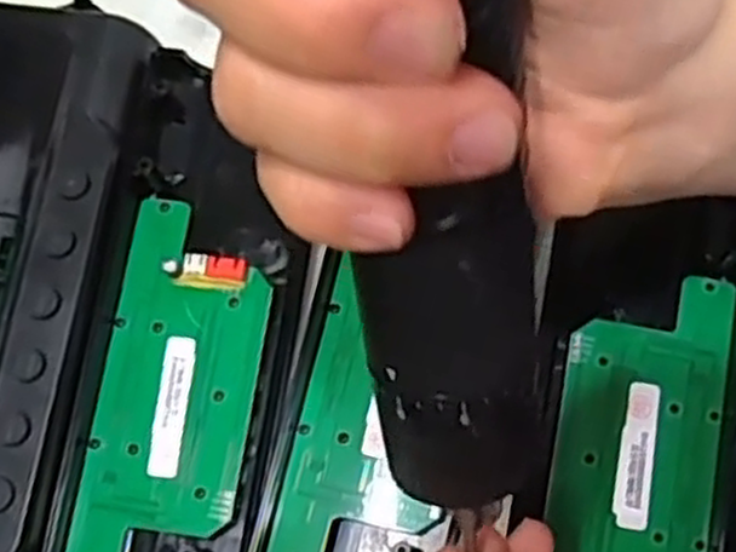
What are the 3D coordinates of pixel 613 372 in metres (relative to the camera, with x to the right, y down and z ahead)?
(0.083, 0.033, 0.312)

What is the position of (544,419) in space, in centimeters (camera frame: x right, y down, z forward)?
(5.9, 4.8, 31.0)

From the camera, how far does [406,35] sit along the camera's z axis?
138 mm

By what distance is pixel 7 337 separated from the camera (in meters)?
0.323

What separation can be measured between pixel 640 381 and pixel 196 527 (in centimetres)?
15.8

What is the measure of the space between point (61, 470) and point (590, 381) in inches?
7.12

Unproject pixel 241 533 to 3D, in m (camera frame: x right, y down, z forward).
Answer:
(-0.043, 0.089, 0.320)

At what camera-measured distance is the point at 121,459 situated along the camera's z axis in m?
0.327

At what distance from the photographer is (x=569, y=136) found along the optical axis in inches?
7.01

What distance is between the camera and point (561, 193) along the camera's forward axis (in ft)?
0.609

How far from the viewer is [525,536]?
23.5cm

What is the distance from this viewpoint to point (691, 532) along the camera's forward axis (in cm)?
29.5

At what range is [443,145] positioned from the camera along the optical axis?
14.5 centimetres

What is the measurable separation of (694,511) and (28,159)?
25.8cm

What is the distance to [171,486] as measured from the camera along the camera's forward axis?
0.321 meters

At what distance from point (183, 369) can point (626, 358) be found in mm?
153

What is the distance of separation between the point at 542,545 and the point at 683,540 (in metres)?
0.085
